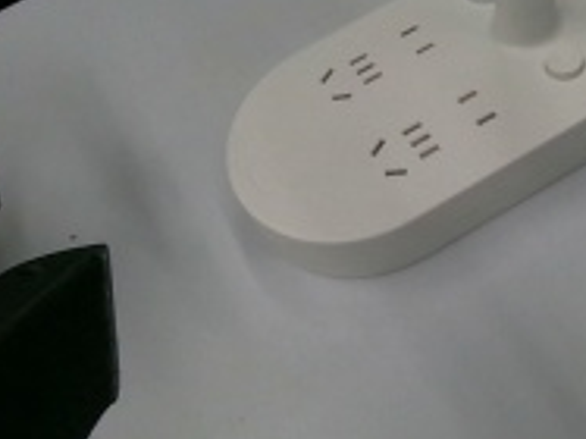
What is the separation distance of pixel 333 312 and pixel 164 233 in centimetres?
8.8

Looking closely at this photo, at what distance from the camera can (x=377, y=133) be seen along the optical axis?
25.4 cm

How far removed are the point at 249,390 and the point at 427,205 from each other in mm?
93

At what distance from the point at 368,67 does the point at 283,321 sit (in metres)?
0.106

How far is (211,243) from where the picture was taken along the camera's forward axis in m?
0.290

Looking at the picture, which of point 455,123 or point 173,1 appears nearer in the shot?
point 455,123

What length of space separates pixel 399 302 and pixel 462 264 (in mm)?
27

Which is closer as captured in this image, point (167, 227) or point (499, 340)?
point (499, 340)

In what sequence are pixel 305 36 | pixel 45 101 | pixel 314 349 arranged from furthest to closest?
pixel 45 101 > pixel 305 36 > pixel 314 349

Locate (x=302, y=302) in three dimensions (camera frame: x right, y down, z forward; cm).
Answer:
(0.4, 3.2, 26.2)

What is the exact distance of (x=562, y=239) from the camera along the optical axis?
24.0 centimetres

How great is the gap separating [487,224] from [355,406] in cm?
8.4

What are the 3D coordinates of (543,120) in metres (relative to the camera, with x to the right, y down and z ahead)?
(0.089, -0.035, 0.233)

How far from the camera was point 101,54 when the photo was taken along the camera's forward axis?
37.7cm

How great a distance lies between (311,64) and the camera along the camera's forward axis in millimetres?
283

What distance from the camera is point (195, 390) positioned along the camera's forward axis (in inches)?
10.14

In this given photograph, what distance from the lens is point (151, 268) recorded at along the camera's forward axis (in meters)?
0.294

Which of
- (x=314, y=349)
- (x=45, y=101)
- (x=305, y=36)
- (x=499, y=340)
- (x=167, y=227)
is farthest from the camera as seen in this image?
(x=45, y=101)

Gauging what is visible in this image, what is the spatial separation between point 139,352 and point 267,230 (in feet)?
0.240

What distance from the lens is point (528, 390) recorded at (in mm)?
217

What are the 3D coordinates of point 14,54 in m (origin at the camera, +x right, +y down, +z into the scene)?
(-0.154, -0.092, 0.399)

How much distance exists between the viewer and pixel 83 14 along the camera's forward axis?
400mm
